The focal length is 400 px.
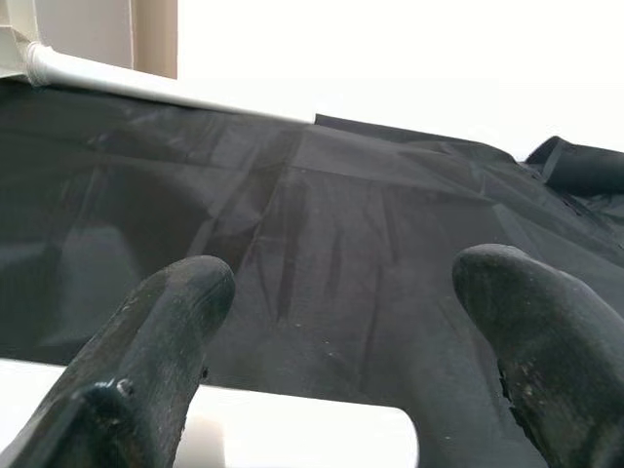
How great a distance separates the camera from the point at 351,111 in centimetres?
58.0

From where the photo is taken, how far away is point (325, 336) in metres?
0.250

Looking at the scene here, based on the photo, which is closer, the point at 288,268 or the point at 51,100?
the point at 288,268

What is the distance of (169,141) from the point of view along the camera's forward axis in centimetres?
41.0

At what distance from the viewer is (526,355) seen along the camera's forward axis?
7.2 centimetres

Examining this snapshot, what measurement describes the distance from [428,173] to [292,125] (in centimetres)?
18.0

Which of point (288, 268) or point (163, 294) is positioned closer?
point (163, 294)

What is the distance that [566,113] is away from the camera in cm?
57.0

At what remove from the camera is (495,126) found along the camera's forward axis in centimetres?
58.4

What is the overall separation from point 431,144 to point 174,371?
1.878ft

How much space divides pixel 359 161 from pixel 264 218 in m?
0.168

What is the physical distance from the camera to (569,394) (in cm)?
6.3

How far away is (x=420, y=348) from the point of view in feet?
0.839

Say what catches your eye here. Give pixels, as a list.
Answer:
- white tube (301,438)

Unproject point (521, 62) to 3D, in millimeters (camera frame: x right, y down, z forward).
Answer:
(291, -233, 555)

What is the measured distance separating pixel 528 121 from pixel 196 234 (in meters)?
0.516

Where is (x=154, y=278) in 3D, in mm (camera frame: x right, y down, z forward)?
(-32, 10, 80)

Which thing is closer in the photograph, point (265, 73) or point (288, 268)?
point (288, 268)
